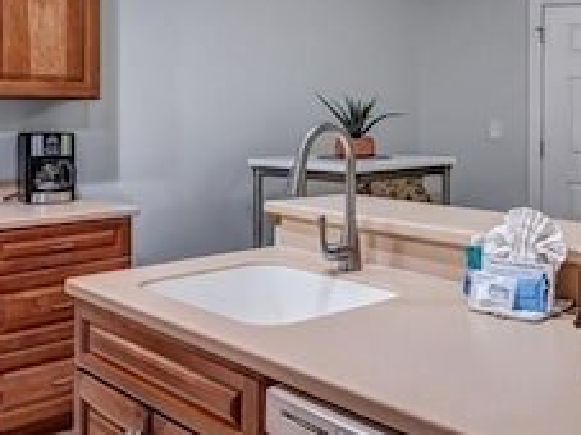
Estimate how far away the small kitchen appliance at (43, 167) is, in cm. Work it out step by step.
Endpoints: (46, 130), (46, 203)
Real size ≈ 30.8 cm
Apparent size = 203 − 130 = 73 px
Focal length ≈ 770 px
Depth = focal length × real size / apparent size = 770 × 30.8 / 73 = 324.9 cm
